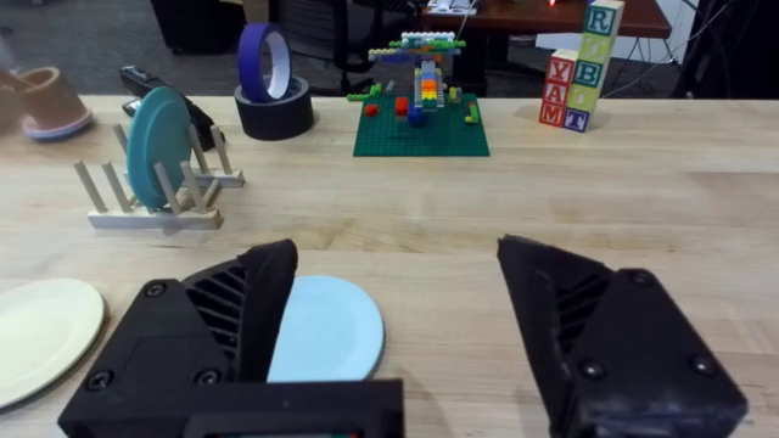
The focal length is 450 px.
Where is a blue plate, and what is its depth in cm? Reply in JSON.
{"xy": [158, 141], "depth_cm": 39.4}
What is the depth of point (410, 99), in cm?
60.6
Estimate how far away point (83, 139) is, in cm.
57.1
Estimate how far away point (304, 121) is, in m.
0.564
